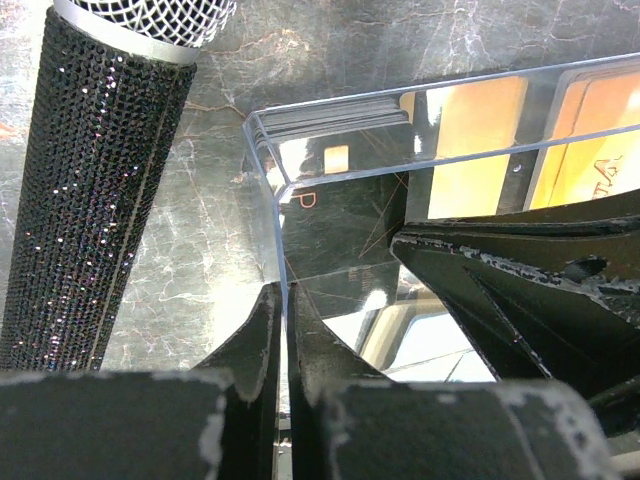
Prompt: Taking the top-left corner as the origin, which would have the maximum y pixel coordinate, the gold card seen at column 592, row 169 or the black glitter-covered microphone seen at column 121, row 45?
Response: the gold card

Prompt: In pixel coordinates with the origin at the top-left and y increasing downward, which has the larger y value: the black glitter-covered microphone seen at column 121, row 45 or the gold card seen at column 592, row 169?
Response: the gold card

Prompt: If the arm swaps the places of the gold card seen at column 592, row 169 and the black glitter-covered microphone seen at column 121, row 45, which way does the gold card seen at column 592, row 169 travel in the image, left or right?
Response: left

Prompt: If the black glitter-covered microphone seen at column 121, row 45 started tipping sideways toward the gold card seen at column 592, row 169, which side of the black glitter-covered microphone seen at column 121, row 45, left or right as the camera sees it, would need a brace?
Response: right

